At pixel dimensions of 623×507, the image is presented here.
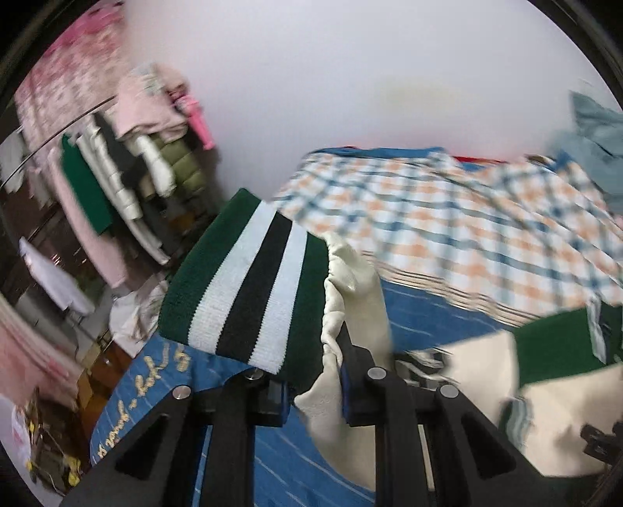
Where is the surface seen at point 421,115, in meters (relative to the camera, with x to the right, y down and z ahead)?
(0.409, -0.592, 0.724)

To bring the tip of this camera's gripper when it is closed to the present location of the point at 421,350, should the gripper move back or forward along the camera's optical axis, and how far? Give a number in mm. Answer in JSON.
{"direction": "forward", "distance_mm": 160}

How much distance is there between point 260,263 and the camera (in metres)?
0.10

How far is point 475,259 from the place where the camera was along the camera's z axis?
1.227 feet

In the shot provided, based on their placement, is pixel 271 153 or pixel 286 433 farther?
pixel 271 153

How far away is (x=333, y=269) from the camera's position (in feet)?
0.39

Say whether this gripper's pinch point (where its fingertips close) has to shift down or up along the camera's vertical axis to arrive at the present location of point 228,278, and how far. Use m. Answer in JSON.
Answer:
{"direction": "up", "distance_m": 0.031}

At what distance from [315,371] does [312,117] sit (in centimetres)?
110.7

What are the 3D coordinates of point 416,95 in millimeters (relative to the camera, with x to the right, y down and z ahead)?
(381, -654, 675)

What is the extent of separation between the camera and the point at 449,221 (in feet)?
1.51

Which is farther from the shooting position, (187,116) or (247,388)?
(187,116)

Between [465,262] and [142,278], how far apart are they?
5.056ft

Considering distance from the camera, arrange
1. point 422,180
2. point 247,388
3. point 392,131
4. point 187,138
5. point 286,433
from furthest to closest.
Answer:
point 187,138 > point 392,131 > point 422,180 > point 286,433 > point 247,388

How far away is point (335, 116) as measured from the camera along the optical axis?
2.900ft

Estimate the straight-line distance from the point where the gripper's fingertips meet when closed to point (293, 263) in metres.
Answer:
0.04

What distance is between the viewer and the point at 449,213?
1.578 ft

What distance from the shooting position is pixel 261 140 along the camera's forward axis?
1131mm

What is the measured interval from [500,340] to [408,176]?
52.9 centimetres

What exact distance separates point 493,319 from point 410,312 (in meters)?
0.14

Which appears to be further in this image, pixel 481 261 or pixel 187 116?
pixel 187 116

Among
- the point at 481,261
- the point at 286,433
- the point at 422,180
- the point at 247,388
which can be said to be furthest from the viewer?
the point at 422,180

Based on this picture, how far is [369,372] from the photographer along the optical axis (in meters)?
0.07

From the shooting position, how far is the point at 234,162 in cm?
132.5

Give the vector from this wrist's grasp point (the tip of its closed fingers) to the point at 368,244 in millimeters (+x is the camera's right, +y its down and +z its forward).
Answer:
(106, -80, 338)

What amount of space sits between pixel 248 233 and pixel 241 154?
1388 millimetres

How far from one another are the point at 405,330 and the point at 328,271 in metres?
0.26

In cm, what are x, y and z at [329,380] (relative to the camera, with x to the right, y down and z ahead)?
(0.5, 4.2, 8.2)
